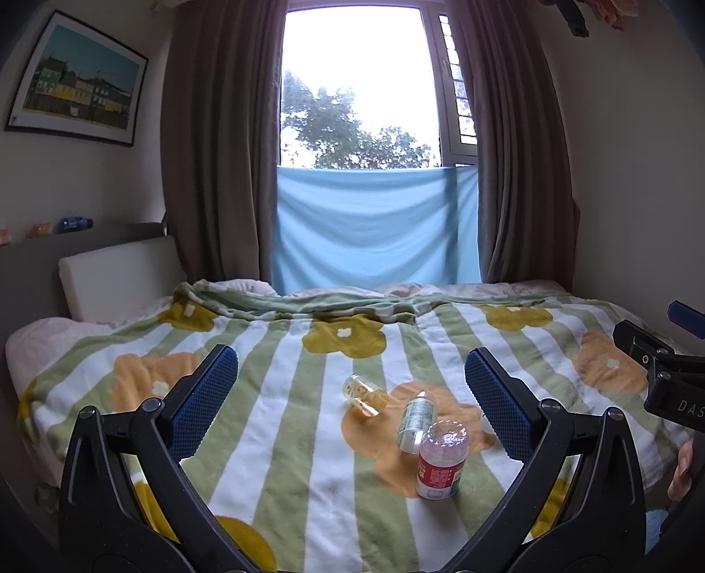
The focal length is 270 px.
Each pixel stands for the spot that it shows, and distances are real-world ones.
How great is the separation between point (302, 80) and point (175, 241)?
1.157 metres

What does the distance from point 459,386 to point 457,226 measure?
1052mm

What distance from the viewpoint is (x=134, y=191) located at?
3.299ft

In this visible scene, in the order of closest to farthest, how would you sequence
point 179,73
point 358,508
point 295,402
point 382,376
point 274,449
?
1. point 358,508
2. point 274,449
3. point 295,402
4. point 382,376
5. point 179,73

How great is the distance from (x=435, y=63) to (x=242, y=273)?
1575 millimetres

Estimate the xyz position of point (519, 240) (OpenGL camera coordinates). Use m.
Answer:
(0.930, 0.194, -1.309)

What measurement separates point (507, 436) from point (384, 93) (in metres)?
1.667

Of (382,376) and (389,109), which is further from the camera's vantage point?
(389,109)

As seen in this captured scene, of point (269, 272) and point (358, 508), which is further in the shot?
point (269, 272)

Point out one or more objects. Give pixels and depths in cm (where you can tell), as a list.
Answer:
- small yellow-tinted bottle (365, 393): 49.0 cm
- red label (440, 463)
- blue cloth (374, 229): 135.1 cm
- green-labelled bottle (416, 419): 40.1 cm
- striped flower blanket (282, 423): 43.7 cm

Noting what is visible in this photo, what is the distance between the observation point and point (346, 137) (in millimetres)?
1356

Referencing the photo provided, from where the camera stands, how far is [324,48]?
1.254 meters

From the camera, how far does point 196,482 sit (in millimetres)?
264

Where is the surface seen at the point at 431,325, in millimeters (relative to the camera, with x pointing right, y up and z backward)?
(251, -158, -834)

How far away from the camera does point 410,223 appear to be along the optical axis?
1360mm

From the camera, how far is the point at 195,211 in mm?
1200

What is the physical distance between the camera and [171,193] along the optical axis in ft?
3.871

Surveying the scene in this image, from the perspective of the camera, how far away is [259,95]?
1.172m
